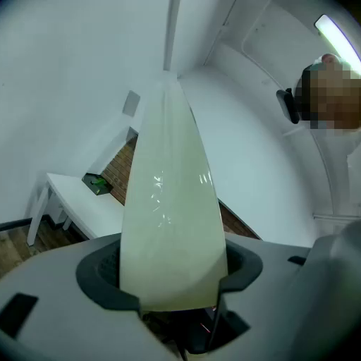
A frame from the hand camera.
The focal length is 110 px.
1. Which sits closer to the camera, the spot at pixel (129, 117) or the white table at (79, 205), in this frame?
The white table at (79, 205)
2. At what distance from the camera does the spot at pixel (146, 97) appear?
Approximately 89cm
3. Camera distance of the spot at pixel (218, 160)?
Approximately 116cm
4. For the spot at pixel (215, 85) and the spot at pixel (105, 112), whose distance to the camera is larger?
The spot at pixel (215, 85)
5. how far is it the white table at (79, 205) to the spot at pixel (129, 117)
Approximately 96cm
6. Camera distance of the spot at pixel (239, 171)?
Approximately 121cm
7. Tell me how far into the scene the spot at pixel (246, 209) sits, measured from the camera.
Approximately 120cm
